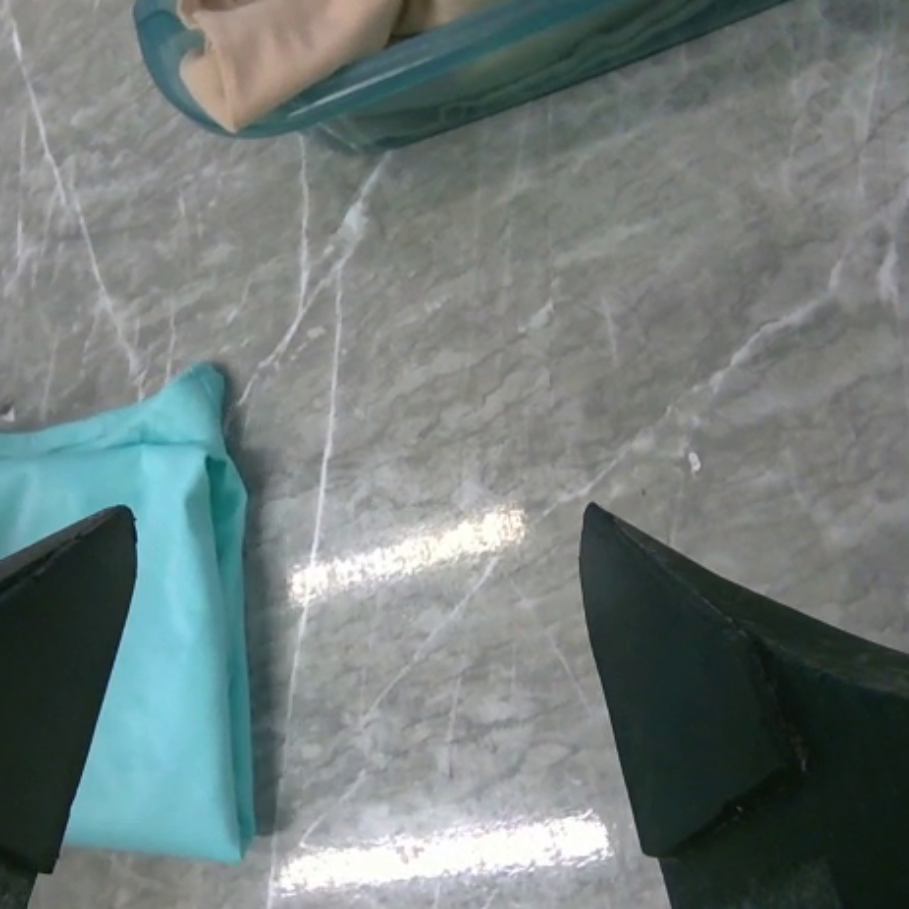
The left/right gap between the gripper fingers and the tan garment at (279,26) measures 32 mm to the left.
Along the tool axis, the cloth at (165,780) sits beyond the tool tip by 14 mm.
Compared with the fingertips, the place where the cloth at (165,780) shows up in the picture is lower.
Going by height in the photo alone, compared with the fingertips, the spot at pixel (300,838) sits lower.
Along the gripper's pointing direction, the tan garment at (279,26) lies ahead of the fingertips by 202 mm.
